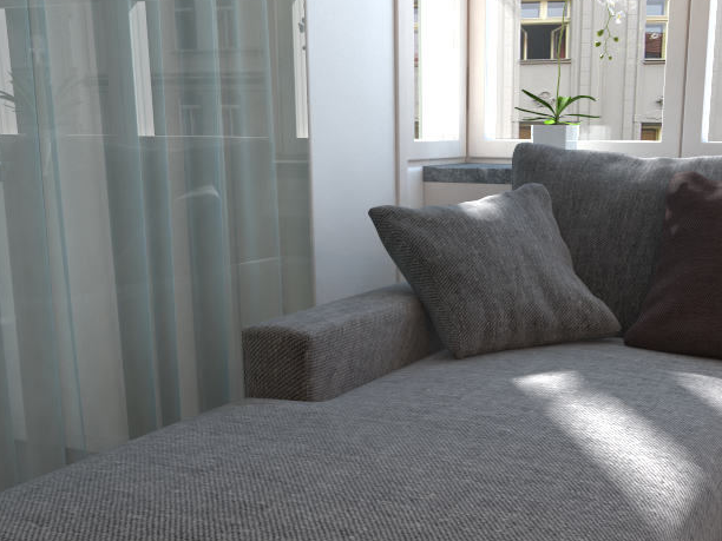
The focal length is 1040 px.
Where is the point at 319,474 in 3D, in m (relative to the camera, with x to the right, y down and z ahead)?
(-0.06, 0.29, 1.48)

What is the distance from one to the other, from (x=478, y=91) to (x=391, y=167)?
57 centimetres

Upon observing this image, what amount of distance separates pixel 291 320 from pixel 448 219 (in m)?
0.52

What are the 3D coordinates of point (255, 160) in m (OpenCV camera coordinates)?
(-0.23, -0.24, 2.42)

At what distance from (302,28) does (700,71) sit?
121 centimetres

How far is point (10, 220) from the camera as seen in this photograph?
5.94 feet

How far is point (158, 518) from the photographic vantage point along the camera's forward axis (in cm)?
133

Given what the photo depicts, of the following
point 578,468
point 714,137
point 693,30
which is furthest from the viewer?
point 714,137

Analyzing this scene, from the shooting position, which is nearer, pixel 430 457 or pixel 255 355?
pixel 430 457

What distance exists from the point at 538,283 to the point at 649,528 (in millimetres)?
1113

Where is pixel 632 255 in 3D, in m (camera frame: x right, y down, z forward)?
(0.65, -0.04, 2.47)

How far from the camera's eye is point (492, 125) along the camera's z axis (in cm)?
4030

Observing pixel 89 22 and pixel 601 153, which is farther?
pixel 601 153

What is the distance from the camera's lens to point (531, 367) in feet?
7.01

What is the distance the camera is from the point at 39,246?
187 cm

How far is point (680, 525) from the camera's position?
134cm

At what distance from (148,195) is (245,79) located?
414mm

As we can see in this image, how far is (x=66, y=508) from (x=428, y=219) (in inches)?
48.3

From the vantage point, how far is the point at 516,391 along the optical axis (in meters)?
1.93

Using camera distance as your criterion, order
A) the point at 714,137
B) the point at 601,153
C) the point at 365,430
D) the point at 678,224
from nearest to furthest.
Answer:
the point at 365,430 < the point at 678,224 < the point at 601,153 < the point at 714,137

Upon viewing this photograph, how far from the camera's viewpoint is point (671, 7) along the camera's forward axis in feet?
10.1

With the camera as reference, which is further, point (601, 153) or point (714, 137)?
point (714, 137)

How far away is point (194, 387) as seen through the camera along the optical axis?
2250mm
